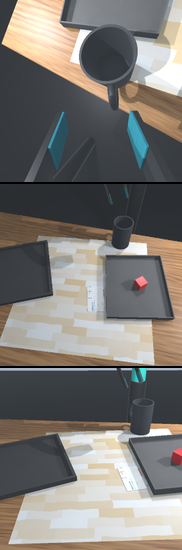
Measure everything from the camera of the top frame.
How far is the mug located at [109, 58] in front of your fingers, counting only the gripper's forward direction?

158 millimetres

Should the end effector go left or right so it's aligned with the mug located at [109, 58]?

right

